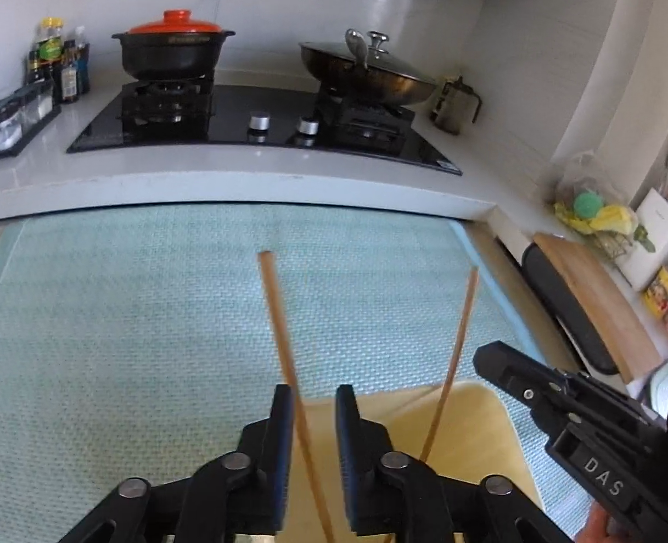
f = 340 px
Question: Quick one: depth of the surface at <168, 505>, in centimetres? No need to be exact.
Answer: 6

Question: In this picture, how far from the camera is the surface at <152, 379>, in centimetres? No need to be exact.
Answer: 26

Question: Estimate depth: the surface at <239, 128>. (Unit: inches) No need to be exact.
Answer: 21

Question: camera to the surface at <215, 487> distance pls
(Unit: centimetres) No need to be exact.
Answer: 6

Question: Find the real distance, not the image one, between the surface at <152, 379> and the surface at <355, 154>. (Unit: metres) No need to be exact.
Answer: 0.48

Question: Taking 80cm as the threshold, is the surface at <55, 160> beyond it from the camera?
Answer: no

